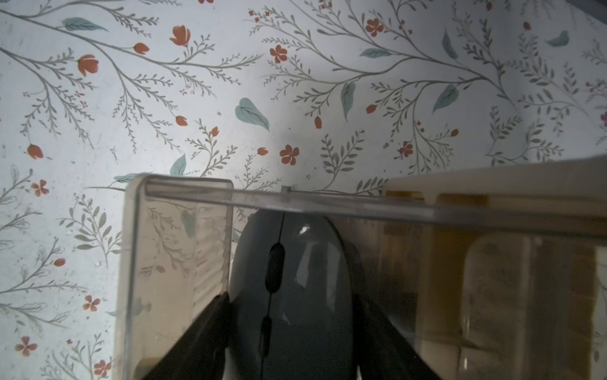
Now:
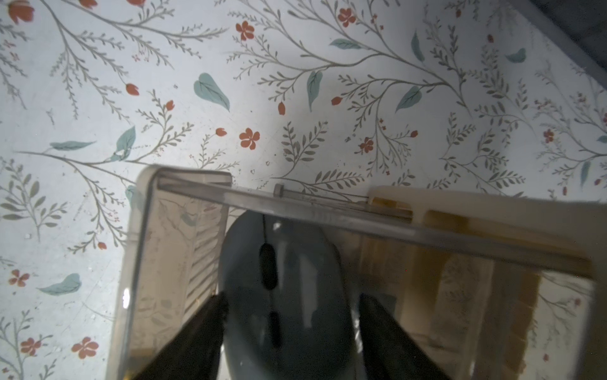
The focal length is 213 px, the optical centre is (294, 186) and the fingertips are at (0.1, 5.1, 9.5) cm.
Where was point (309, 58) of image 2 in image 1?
[341, 71]
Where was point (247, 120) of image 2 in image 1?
[286, 137]
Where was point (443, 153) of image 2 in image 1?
[488, 149]
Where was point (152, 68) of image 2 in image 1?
[197, 100]
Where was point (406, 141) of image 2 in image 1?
[447, 141]
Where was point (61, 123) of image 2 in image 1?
[122, 158]
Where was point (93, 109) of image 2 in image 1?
[149, 142]
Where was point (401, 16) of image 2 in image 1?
[429, 18]
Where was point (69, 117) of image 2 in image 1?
[129, 152]
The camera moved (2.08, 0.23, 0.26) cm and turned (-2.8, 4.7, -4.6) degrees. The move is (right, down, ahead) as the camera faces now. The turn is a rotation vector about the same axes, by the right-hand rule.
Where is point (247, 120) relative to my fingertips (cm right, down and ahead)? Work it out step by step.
Match in image 1: (286, 137)
Lens distortion: small
Without the rotation = (286, 137) rotated by (2.8, -4.7, 4.6) degrees = (273, 124)
Disparity in x = 273 - 247 = 26 px
Pixels from centre = 273 - 294 = -21 px
Depth = (focal length * move right - pixels from centre * move ahead) / disparity = (213 * 2.08 - (-21) * 0.26) / 26 = (443.04 - (-5.46)) / 26 = 448.5 / 26 = 17.2 cm
Right of the camera ~ -3.8 cm
Down from the camera ~ -5.0 cm
From the fingertips = (right, down, depth) - fingertips = (-3.8, -5.0, 17.2) - (0.1, 5.1, 9.5) = (-3.9, -10.1, 7.7) cm
Would the fingertips close on that exact spot? no
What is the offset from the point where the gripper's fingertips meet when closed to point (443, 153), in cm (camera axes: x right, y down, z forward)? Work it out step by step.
Match in image 1: (488, 149)
Lens distortion: small
Without the rotation = (488, 149) rotated by (2.8, -4.7, 4.6) degrees = (462, 155)
Disparity in x = 462 - 443 = 19 px
Pixels from centre = 462 - 294 = 168 px
Depth = (focal length * move right - pixels from centre * move ahead) / disparity = (213 * 2.08 - 168 * 0.26) / 19 = (443.04 - 43.68) / 19 = 399.36 / 19 = 21.0 cm
Right of the camera ~ 14.7 cm
Down from the camera ~ -3.1 cm
From the fingertips = (right, down, depth) - fingertips = (14.7, -3.1, 21.0) - (0.1, 5.1, 9.5) = (14.6, -8.2, 11.5) cm
Would the fingertips close on that exact spot? no
